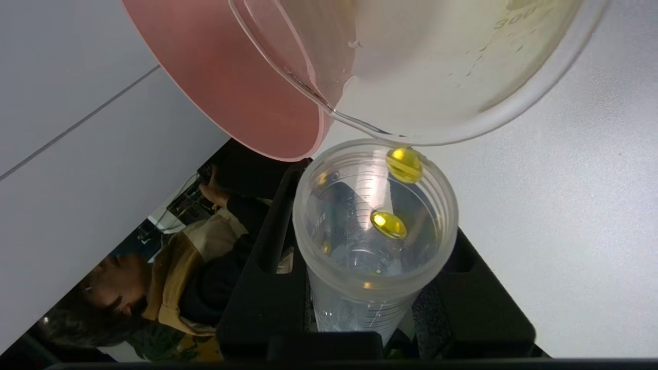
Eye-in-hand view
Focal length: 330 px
Input: How much distance separates the camera from the spot at (528, 298)?
[1] 9cm
[2] 31cm
[3] 17cm
[4] 59cm
Output: 2
Input: What's the as-the-crow-flies distance from the spot at (416, 80) to the spot at (503, 251)?
[1] 9cm
[2] 17cm
Output: 2
Input: Find the distance between the spot at (114, 104) and the camera.
[1] 54cm
[2] 34cm
[3] 83cm
Output: 2
Input: is the spot at (45, 147) behind the spot at (416, 80) depth-wise
[1] No
[2] Yes
Output: 2
Input: For this photo, is the spot at (14, 192) or the spot at (530, 260) closer to the camera?
[1] the spot at (530, 260)
[2] the spot at (14, 192)
Output: 1
Input: The spot at (530, 260) to the spot at (528, 298), how far?
[1] 11cm
[2] 7cm
Output: 2
Input: Find the depth of the spot at (503, 251).
[1] 42cm
[2] 62cm
[3] 91cm
[4] 28cm
Output: 4
